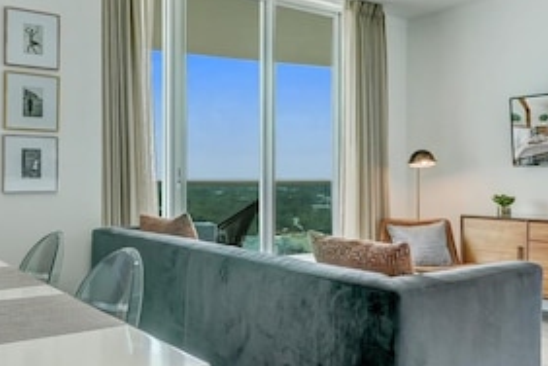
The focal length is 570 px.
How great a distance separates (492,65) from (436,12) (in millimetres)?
838

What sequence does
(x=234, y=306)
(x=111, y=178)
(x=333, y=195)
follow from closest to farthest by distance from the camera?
1. (x=234, y=306)
2. (x=111, y=178)
3. (x=333, y=195)

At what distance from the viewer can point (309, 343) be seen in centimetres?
196

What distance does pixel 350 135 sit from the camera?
5.60 meters

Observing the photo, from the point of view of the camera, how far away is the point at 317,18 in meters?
5.51

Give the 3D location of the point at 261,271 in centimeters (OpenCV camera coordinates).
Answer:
(-6, 33, 216)

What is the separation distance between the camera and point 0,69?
9.75 feet

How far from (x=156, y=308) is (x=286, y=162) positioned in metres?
2.67

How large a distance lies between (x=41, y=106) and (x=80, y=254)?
934 mm

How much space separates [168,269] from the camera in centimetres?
266

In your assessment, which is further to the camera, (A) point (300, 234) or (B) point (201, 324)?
(A) point (300, 234)

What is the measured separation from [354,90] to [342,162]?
27.4 inches

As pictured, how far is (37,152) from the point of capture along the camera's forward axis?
3136 millimetres

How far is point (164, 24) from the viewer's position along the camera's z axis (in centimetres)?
427

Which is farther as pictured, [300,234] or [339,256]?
[300,234]

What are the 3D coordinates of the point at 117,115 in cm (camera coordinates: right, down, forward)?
(-109, -47, 379)

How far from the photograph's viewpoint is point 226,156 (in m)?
4.68

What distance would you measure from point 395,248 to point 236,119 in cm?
276

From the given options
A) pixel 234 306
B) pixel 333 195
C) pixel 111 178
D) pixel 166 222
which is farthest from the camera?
pixel 333 195

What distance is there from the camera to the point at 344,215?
18.3ft

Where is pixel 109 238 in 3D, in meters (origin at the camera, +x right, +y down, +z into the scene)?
(-0.96, 0.32, 3.16)

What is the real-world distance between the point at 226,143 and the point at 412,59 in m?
2.54

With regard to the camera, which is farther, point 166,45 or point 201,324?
point 166,45
